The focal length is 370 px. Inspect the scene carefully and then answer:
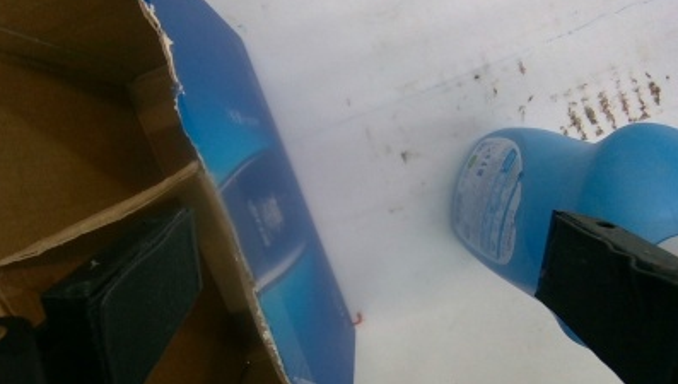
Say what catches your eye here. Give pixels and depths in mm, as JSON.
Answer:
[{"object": "box", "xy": [258, 203], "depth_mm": 167}, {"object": "bottle", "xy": [521, 203], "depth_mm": 168}]

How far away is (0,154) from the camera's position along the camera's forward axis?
15.8 centimetres

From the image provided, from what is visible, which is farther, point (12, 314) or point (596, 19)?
point (596, 19)

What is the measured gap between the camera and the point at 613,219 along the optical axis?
0.119 metres

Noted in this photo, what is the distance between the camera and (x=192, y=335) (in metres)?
0.248

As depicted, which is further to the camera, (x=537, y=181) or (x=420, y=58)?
(x=420, y=58)

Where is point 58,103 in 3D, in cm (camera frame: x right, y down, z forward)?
(-15.7, -5.0, 20.2)

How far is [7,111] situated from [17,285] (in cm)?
8.4

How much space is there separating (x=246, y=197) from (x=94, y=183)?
0.115 metres

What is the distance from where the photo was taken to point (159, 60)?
0.265 metres

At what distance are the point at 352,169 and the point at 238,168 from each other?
5.43 inches

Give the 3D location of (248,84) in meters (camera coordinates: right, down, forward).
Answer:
(-0.058, -0.069, 0.238)

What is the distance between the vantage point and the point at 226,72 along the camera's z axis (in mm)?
193

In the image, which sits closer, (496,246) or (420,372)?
(496,246)

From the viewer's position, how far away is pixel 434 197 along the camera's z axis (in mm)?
284

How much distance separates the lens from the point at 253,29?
0.893 ft

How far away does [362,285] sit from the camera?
29.7 cm

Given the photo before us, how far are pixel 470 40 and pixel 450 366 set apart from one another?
0.254 meters
